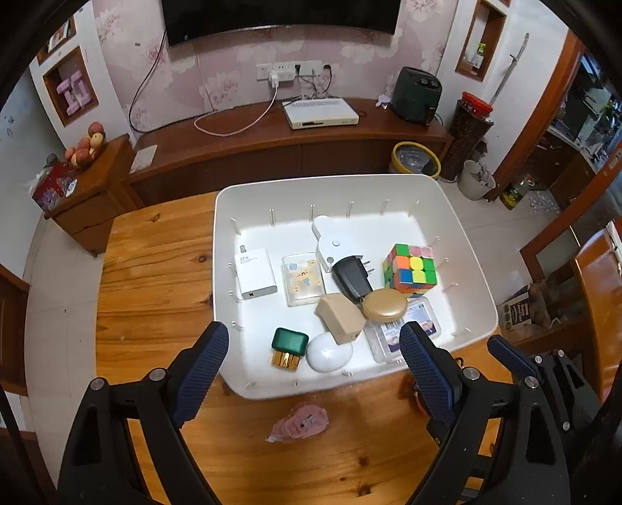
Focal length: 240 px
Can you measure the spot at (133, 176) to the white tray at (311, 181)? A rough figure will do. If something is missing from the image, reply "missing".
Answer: 97 centimeters
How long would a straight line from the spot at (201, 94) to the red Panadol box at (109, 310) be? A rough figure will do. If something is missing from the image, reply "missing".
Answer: missing
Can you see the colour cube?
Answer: yes
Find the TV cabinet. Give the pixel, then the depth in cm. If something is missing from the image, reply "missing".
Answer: (272, 144), 89 centimeters
